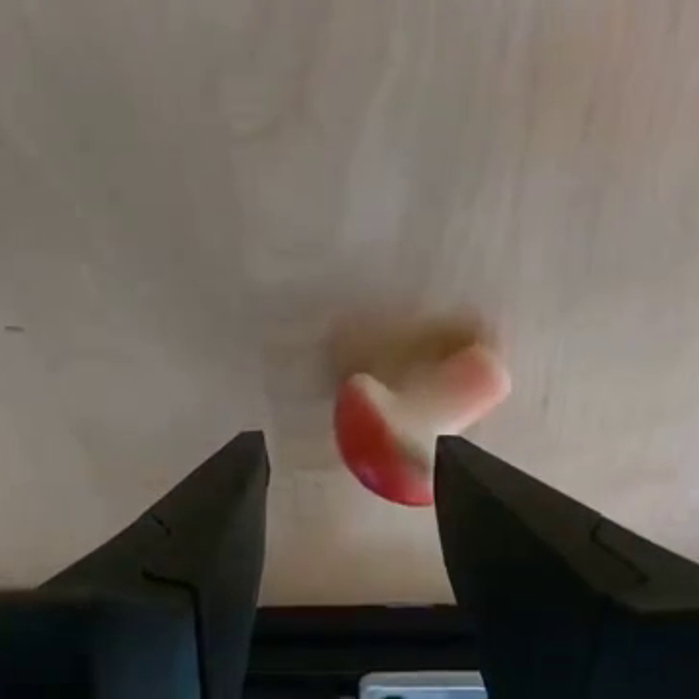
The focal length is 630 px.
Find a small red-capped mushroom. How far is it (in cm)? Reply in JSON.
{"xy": [391, 424], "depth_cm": 12.2}
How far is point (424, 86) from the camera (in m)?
0.097
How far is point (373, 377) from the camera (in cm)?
13.7
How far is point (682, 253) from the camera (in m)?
0.114
